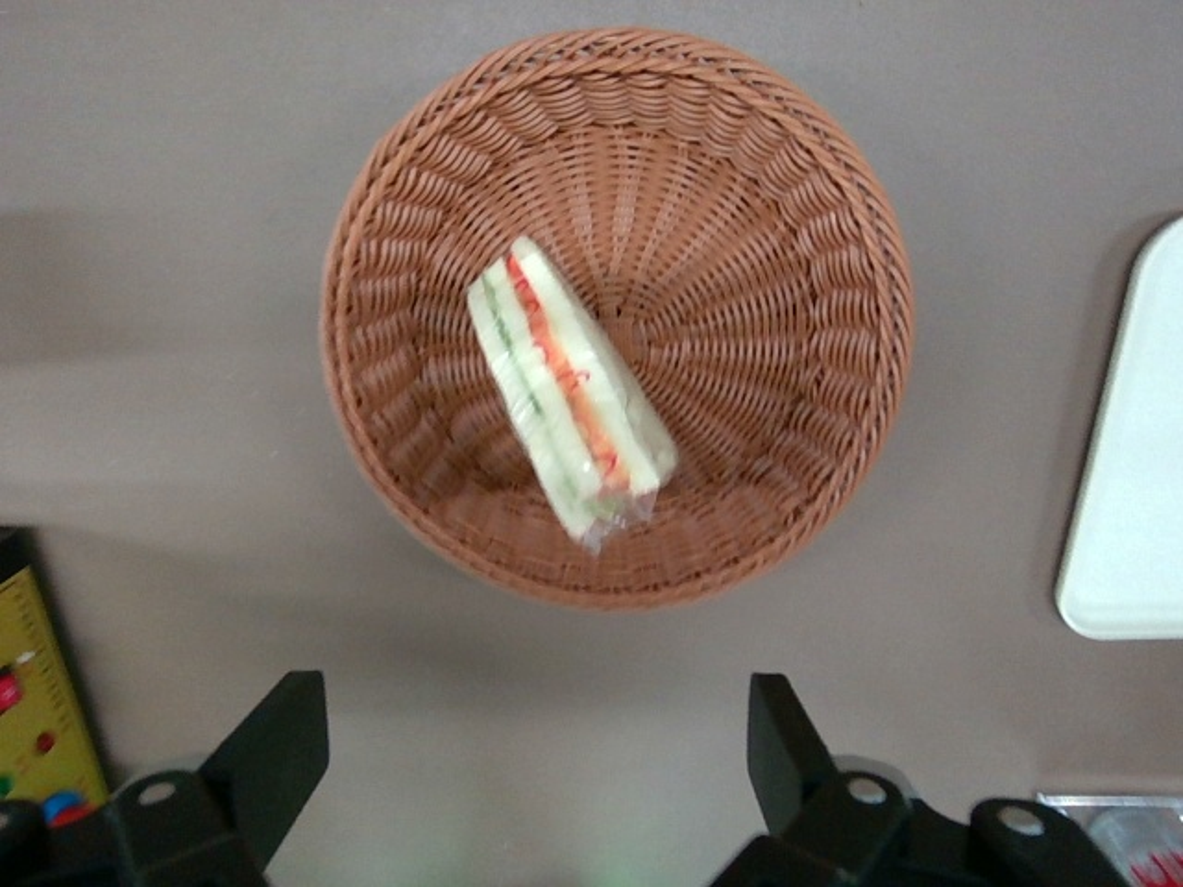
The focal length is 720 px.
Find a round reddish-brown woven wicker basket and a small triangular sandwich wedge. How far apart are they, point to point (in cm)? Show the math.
Round reddish-brown woven wicker basket: at (779, 239), depth ≈ 37.5 cm
Small triangular sandwich wedge: at (564, 388), depth ≈ 32.6 cm
Difference across the image ≈ 13.8 cm
Depth difference = 37.5 - 32.6 = 4.9 cm
Straight-line distance = √(difference across the image² + depth difference²) = √(13.8² + 4.9²) = 14.6 cm
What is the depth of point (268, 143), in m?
0.372
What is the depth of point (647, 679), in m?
0.497
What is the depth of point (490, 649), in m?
0.492
